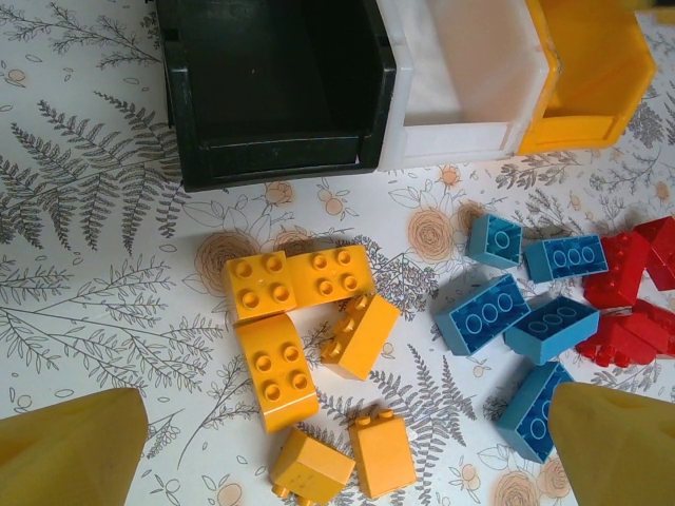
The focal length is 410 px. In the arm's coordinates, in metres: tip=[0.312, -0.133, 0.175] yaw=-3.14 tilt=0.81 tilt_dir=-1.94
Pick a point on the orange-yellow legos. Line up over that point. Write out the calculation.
Orange-yellow legos: pixel (275, 369)
Spot straight below the gripper: (254, 388)
Offset right in the image: about 0.011 m
Offset up in the image: about 0.010 m
Image right, in the arm's axes = (cos(yaw), sin(yaw)) = (cos(-3.14), sin(-3.14)) = (-1.000, -0.002)
Image up, in the arm's axes = (-sin(yaw), cos(yaw)) = (0.002, -1.000)
Move = offset right * image right + offset up * image up = 0.011 * (-1.000, -0.002) + 0.010 * (0.002, -1.000) = (-0.011, -0.010) m
Target = tip + move = (0.312, -0.133) + (-0.011, -0.010) = (0.301, -0.143) m
Length of the move = sqrt((-0.011)^2 + (-0.010)^2) = 0.015 m
Lined up already (within 0.02 m)? 0.015 < 0.02, so yes
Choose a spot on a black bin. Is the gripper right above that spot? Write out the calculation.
Black bin: pixel (275, 170)
Spot straight below the gripper: (254, 388)
Offset right in the image: about 0.003 m
Offset up in the image: about 0.121 m
Image right, in the arm's axes = (cos(yaw), sin(yaw)) = (cos(-3.14), sin(-3.14)) = (-1.000, -0.002)
Image up, in the arm's axes = (-sin(yaw), cos(yaw)) = (0.002, -1.000)
Move = offset right * image right + offset up * image up = 0.003 * (-1.000, -0.002) + 0.121 * (0.002, -1.000) = (-0.003, -0.121) m
Target = tip + move = (0.312, -0.133) + (-0.003, -0.121) = (0.309, -0.254) m
Length of the move = sqrt((-0.003)^2 + (-0.121)^2) = 0.121 m
Lined up (within 0.02 m)? 0.121 >= 0.02, so no
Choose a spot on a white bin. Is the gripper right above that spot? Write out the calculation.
White bin: pixel (454, 138)
Spot straight below the gripper: (254, 388)
Offset right in the image: about 0.123 m
Offset up in the image: about 0.161 m
Image right, in the arm's axes = (cos(yaw), sin(yaw)) = (cos(-3.14), sin(-3.14)) = (-1.000, -0.002)
Image up, in the arm's axes = (-sin(yaw), cos(yaw)) = (0.002, -1.000)
Move = offset right * image right + offset up * image up = 0.123 * (-1.000, -0.002) + 0.161 * (0.002, -1.000) = (-0.123, -0.161) m
Target = tip + move = (0.312, -0.133) + (-0.123, -0.161) = (0.189, -0.294) m
Length of the move = sqrt((-0.123)^2 + (-0.161)^2) = 0.203 m
Lined up (within 0.02 m)? 0.203 >= 0.02, so no
